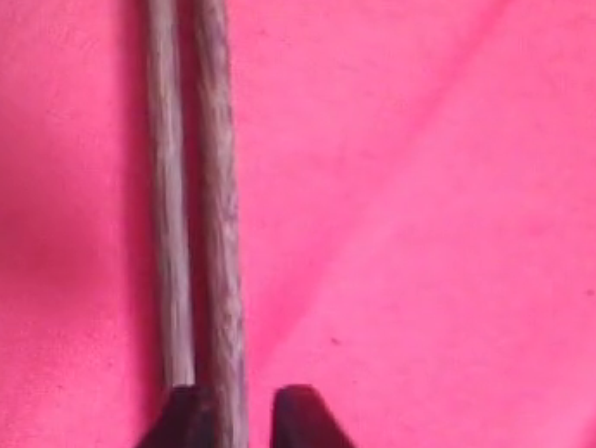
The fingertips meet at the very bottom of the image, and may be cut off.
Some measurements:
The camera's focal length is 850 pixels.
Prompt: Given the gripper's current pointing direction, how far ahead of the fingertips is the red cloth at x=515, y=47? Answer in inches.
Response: I'd say 1.7 in.

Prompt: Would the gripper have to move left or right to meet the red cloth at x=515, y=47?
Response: Pretty sure it's right.

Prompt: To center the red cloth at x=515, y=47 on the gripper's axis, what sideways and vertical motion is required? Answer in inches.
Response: Move 1.9 in to the right and 1.9 in up.

